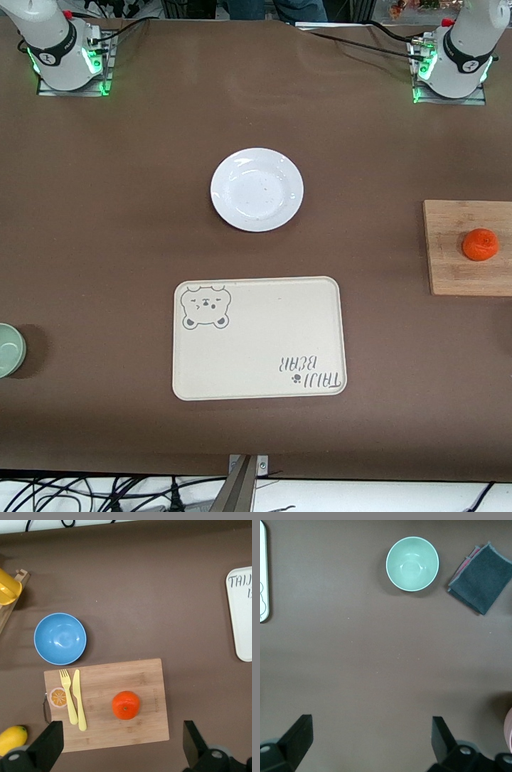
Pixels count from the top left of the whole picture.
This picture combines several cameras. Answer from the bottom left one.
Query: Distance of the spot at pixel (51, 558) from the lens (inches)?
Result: Approximately 22.8 inches.
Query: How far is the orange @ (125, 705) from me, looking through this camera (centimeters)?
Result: Its depth is about 51.5 centimeters.
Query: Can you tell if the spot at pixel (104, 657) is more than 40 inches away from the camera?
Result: no
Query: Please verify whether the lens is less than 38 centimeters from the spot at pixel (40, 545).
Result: no
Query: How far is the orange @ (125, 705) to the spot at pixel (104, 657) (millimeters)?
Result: Just about 149 millimeters.
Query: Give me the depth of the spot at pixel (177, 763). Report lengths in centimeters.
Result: Estimated at 58.2 centimeters.
